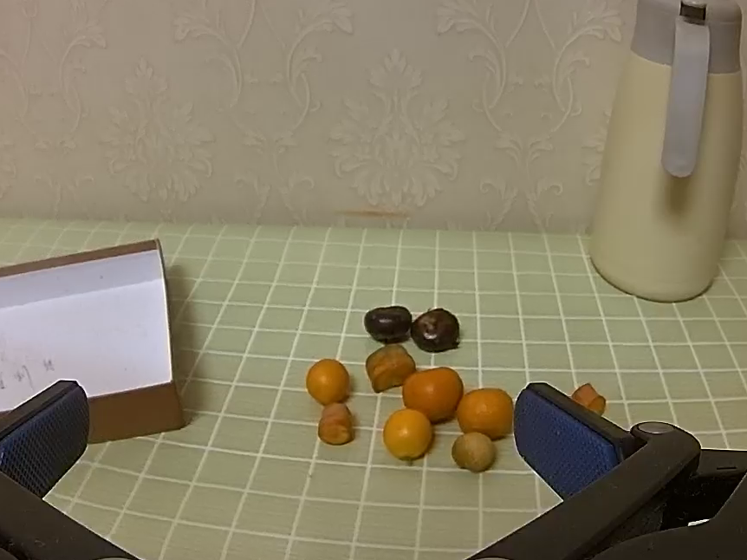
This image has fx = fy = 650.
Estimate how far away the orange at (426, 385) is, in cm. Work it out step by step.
Physical size ≈ 3.9 cm
Edges: (409, 376), (457, 404)
Apparent size = sqrt((457 - 409)^2 + (404 - 376)^2) = 56 px
Depth = focal length * physical size / apparent size = 650 * 3.9 / 56 = 45.3 cm
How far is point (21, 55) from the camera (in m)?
0.684
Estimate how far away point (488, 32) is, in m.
0.587
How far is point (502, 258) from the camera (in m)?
0.617
